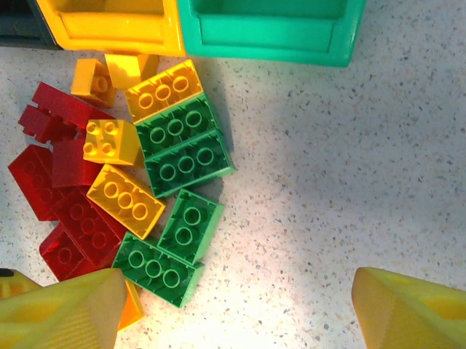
Toward the yellow brick at pixel <112, 141>, does the larger green brick at pixel <157, 272> need to move up or down in the image?
1: up
2: down
1
Is the yellow brick at pixel <112, 141> too broad to fit between fingers with a 0.9 inches opening?
1: No
2: Yes
2
which way should the larger green brick at pixel <157, 272> move sideways to be horizontally centered in the image? select one please.
1: left
2: right
2
select left or right: which way must the yellow brick at pixel <112, 141> move to be horizontally centred in the image?
1: right
2: left
1
